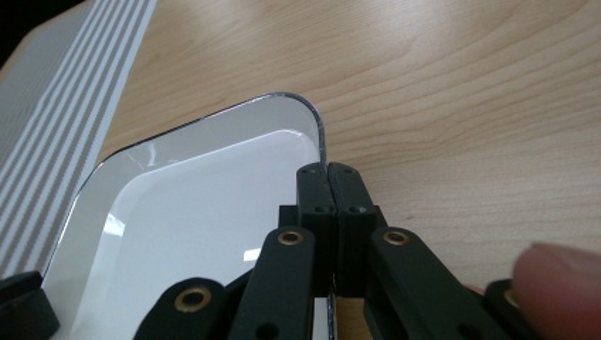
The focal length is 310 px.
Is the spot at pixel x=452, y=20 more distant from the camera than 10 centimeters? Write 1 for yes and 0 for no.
1
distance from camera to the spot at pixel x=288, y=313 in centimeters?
4.9 centimeters.
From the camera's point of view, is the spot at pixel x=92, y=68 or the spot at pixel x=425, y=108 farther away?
The spot at pixel x=92, y=68.
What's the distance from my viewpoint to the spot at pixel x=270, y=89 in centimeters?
21.0 centimeters.
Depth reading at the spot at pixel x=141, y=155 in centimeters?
18.9 centimeters.
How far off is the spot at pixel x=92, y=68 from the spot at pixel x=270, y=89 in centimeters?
26.8 centimeters.
